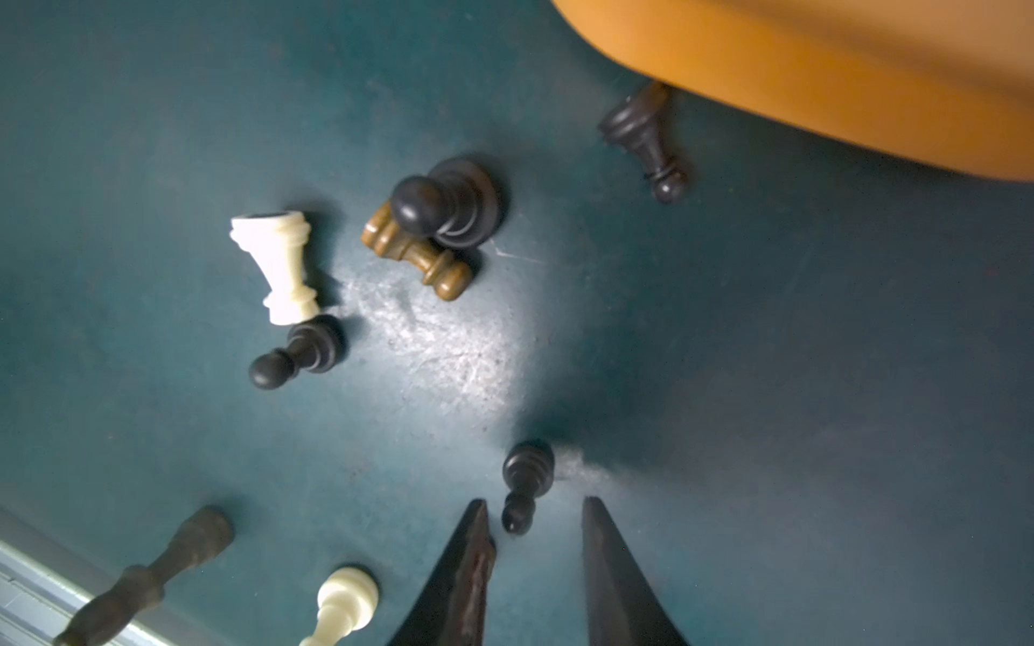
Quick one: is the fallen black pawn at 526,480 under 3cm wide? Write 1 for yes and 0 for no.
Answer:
1
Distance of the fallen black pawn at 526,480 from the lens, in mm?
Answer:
108
